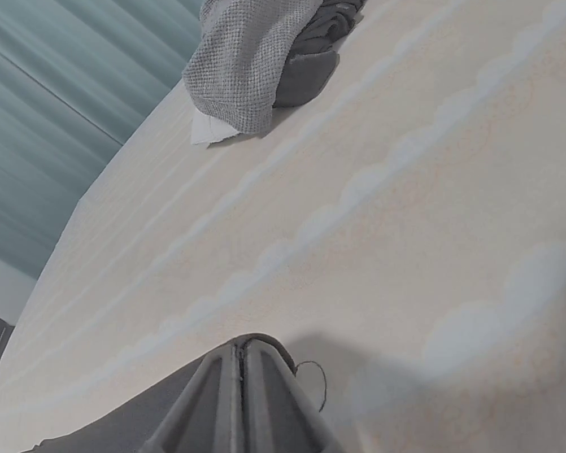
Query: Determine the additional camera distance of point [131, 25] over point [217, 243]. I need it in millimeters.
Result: About 853 millimeters.
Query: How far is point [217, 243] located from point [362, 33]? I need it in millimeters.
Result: About 208 millimeters.
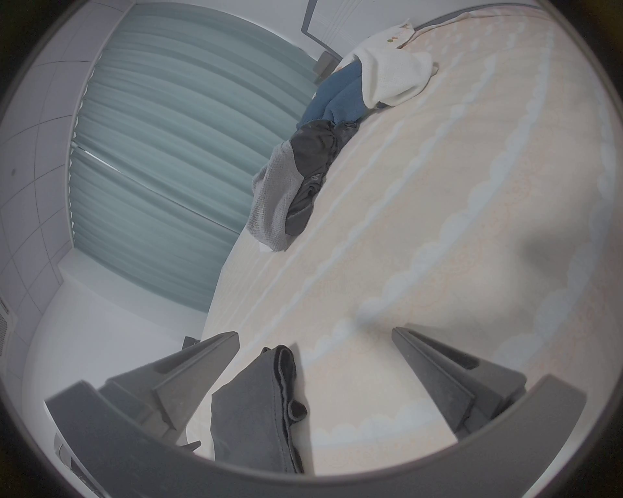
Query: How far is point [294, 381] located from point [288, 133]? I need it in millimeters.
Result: About 1517 millimeters.
